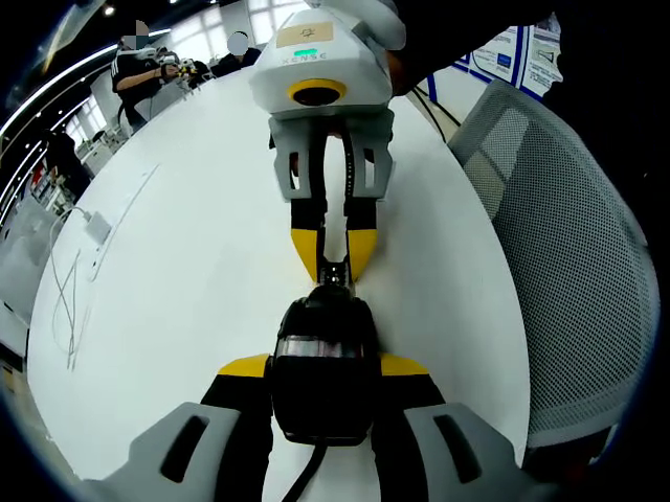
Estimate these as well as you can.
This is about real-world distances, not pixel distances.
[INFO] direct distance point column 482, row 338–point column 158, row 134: 96.3 cm.
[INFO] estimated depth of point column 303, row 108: 11.5 cm.
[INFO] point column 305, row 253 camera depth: 17.3 cm.
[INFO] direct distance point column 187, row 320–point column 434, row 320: 22.5 cm.
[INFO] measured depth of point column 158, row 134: 51.8 cm.
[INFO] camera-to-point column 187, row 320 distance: 17.5 cm.
